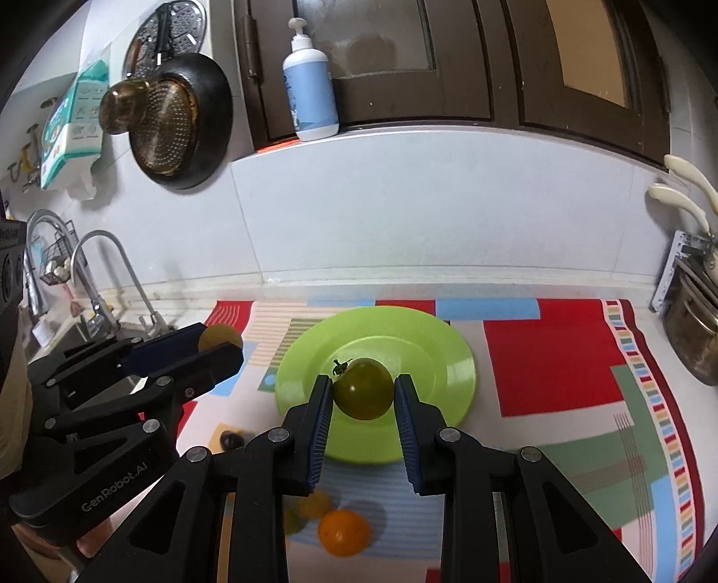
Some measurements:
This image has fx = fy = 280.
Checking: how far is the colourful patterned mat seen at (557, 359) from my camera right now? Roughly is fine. The depth is 0.28m.
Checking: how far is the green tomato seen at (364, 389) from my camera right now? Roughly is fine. The depth is 0.12m.
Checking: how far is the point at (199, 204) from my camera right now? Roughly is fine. The depth is 0.37m.
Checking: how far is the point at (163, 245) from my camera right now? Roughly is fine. The depth is 0.43m.
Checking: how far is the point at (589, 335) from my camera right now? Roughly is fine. The depth is 0.29m.
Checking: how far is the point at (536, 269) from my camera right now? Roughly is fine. The depth is 0.34m.
